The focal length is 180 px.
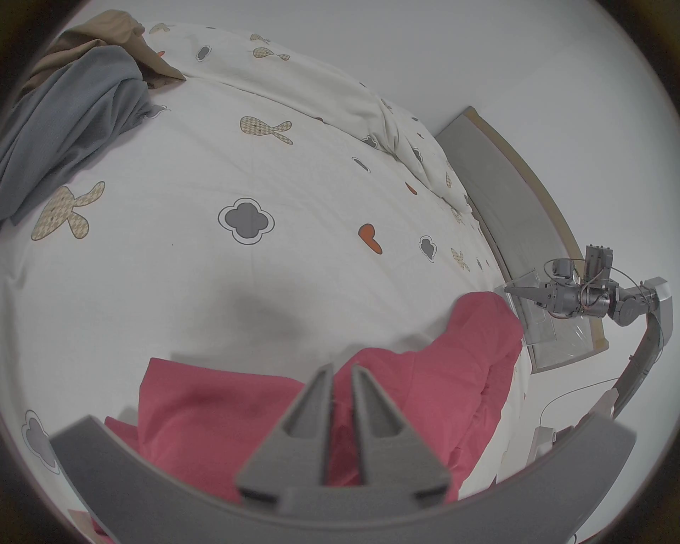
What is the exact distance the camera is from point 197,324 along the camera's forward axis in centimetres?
9.6

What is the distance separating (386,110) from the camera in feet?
1.140

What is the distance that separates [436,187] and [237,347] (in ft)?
1.929

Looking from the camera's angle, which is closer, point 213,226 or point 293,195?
point 213,226

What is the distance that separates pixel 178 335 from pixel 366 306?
0.503ft

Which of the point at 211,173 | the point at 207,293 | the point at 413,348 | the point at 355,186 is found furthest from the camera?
the point at 355,186

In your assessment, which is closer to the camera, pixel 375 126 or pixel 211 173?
pixel 211 173

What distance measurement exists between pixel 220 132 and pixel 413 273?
0.311 meters

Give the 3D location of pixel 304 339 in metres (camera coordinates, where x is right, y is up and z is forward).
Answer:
(-0.026, -0.050, 0.132)

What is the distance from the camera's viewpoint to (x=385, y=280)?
0.207 metres

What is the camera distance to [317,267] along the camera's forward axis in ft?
0.537

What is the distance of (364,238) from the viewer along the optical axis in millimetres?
216

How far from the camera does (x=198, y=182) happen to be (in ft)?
0.426

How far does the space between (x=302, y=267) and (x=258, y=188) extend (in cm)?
9.4

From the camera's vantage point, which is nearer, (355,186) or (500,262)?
(355,186)

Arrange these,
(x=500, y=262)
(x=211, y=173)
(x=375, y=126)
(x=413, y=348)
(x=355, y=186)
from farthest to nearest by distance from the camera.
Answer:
(x=500, y=262)
(x=375, y=126)
(x=355, y=186)
(x=413, y=348)
(x=211, y=173)

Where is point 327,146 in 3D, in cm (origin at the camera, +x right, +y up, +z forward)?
(-2.0, 21.3, 27.3)

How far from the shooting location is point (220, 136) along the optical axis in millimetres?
162

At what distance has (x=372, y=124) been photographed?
0.355 metres

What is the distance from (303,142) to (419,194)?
29.6cm

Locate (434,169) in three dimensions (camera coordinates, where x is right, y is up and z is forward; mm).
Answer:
(269, 294, 445)

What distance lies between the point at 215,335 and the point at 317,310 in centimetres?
7.8

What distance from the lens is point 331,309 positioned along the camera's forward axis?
0.508ft
